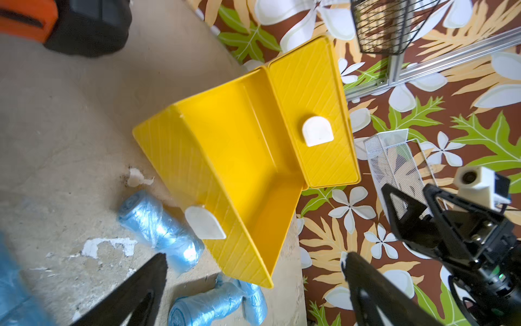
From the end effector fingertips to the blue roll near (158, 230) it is 0.14 m.
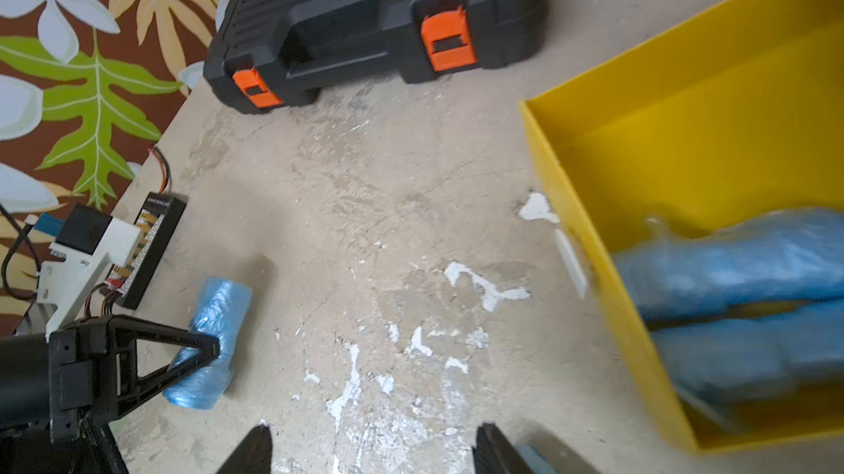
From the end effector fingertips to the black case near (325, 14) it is 0.37 m.
